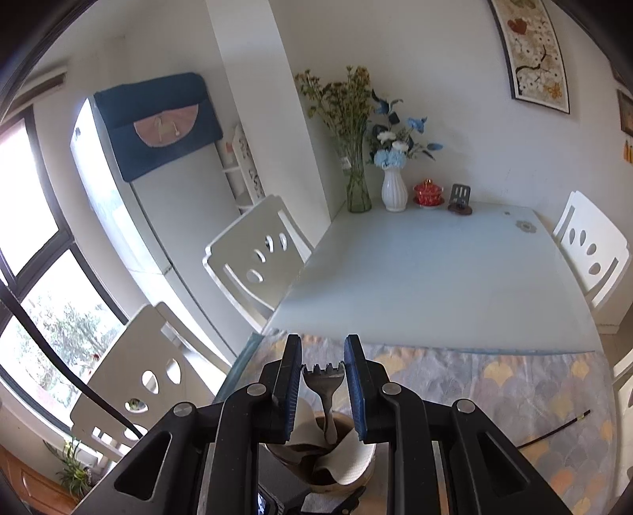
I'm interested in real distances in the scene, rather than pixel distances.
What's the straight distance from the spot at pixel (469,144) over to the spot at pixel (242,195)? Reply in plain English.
The spot at pixel (469,144) and the spot at pixel (242,195) are 102.1 centimetres apart.

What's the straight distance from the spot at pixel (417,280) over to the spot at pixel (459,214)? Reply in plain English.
The spot at pixel (417,280) and the spot at pixel (459,214) are 39.5 centimetres apart.

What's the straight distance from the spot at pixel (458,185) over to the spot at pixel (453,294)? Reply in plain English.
The spot at pixel (458,185) and the spot at pixel (453,294) are 47.5 centimetres apart.

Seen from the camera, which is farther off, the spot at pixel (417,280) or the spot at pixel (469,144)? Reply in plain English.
From the camera's viewpoint, the farther of the spot at pixel (417,280) and the spot at pixel (469,144) is the spot at pixel (469,144).

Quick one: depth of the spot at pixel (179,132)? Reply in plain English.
The picture puts the spot at pixel (179,132) at a depth of 74.3 centimetres.

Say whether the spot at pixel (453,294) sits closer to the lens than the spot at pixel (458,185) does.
Yes

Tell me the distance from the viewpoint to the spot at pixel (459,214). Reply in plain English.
The camera is separated from the spot at pixel (459,214) by 71.5 centimetres.

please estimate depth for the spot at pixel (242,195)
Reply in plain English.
The spot at pixel (242,195) lies at roughly 110.9 centimetres from the camera.

